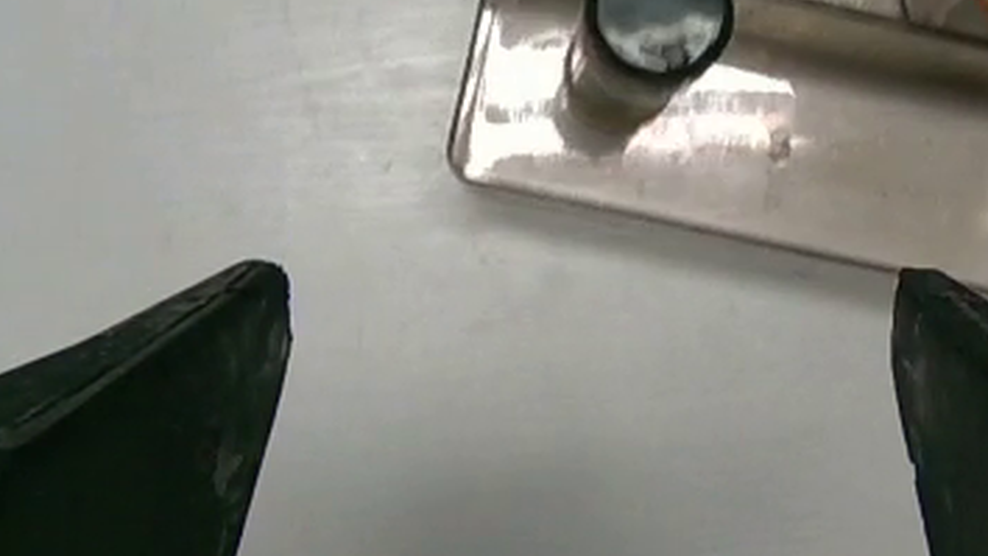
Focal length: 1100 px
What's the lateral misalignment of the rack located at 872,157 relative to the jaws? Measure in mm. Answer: I'd say 96 millimeters to the right.
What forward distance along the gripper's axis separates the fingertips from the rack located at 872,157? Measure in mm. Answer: About 180 millimeters, forward only.
